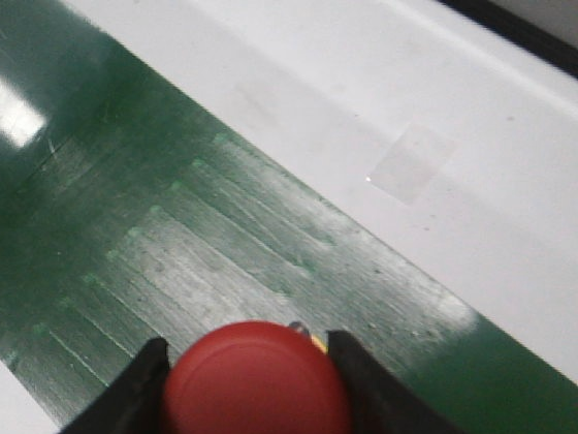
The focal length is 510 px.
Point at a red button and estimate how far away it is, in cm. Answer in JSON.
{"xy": [255, 424], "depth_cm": 8.5}
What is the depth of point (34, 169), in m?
0.251
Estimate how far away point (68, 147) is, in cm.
25.2
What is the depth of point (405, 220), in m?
0.288
